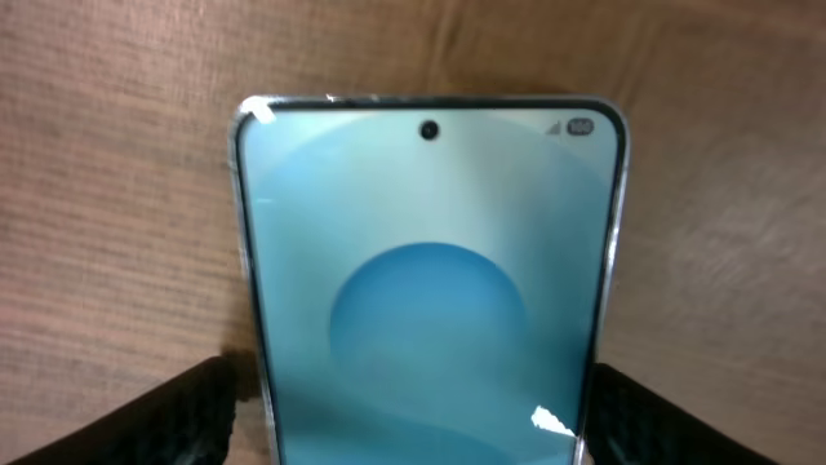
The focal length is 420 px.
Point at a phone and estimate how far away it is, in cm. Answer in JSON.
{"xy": [429, 206], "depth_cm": 7.7}
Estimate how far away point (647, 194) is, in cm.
8.6
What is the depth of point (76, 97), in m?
0.079
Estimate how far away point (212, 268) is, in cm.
8.9
